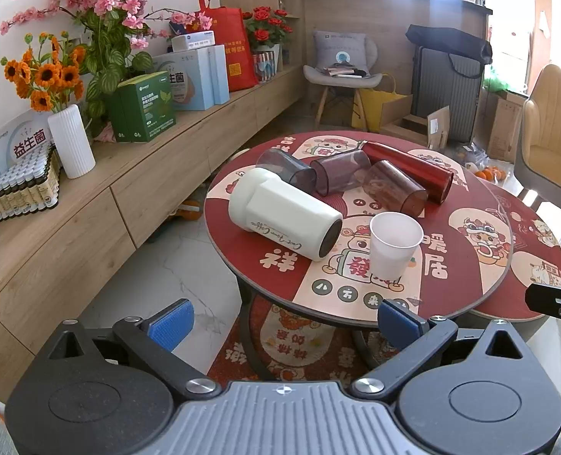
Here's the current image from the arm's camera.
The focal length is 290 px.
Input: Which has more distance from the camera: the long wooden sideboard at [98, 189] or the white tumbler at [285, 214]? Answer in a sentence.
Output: In terms of distance to the camera, between the white tumbler at [285, 214] and the long wooden sideboard at [98, 189] the larger belongs to the long wooden sideboard.
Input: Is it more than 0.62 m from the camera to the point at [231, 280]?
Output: yes
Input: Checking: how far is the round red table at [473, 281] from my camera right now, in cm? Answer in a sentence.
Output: The round red table at [473, 281] lies at roughly 31.9 cm from the camera.
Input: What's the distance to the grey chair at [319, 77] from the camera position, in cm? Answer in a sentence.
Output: The z-distance from the camera to the grey chair at [319, 77] is 145.4 cm.
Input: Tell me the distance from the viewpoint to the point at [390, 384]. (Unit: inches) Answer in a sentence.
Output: From the viewpoint of this photo, the point at [390, 384] is 2.3 in away.
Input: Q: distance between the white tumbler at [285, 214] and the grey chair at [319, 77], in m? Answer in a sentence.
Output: The straight-line distance between the white tumbler at [285, 214] and the grey chair at [319, 77] is 1.411 m.
